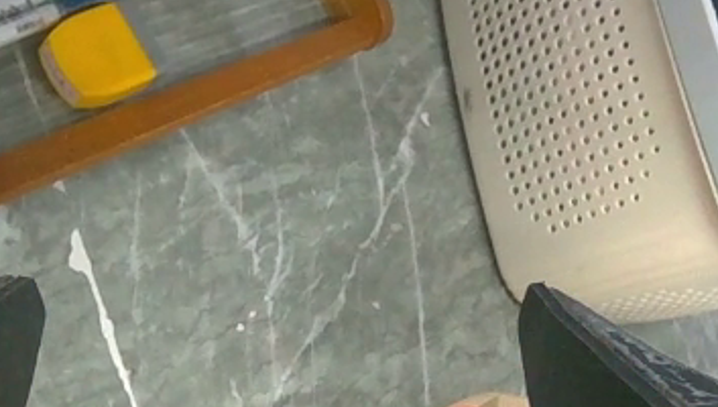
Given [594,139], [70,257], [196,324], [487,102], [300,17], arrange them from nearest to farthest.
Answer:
1. [70,257]
2. [196,324]
3. [594,139]
4. [300,17]
5. [487,102]

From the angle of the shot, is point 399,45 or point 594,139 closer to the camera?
point 594,139

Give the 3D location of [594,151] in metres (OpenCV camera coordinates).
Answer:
(0.134, -0.030, 0.507)

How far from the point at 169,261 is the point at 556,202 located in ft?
0.767

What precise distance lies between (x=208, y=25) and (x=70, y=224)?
0.488 feet

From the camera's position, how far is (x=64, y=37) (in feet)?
1.323

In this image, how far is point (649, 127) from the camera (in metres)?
0.477

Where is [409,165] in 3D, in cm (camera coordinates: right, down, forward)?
(3.2, -2.4, 56.6)

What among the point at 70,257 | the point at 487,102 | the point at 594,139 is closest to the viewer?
the point at 70,257

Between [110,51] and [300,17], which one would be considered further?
[300,17]

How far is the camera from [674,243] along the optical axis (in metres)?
0.475

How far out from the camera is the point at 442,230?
1.859 feet

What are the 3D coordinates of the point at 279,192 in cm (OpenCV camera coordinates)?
(-4.5, -0.6, 49.7)

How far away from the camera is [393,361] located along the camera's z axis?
1.671 ft

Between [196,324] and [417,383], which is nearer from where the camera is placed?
[196,324]

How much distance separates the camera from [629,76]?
0.487m

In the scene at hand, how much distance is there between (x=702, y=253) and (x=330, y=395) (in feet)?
0.688

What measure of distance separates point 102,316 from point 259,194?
4.60 inches

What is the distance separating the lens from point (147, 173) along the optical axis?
0.449 metres

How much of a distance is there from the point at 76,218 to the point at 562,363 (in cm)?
33.7

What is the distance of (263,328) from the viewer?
18.26 inches

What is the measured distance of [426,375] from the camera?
52.2cm

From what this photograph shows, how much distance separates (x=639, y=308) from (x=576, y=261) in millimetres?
67
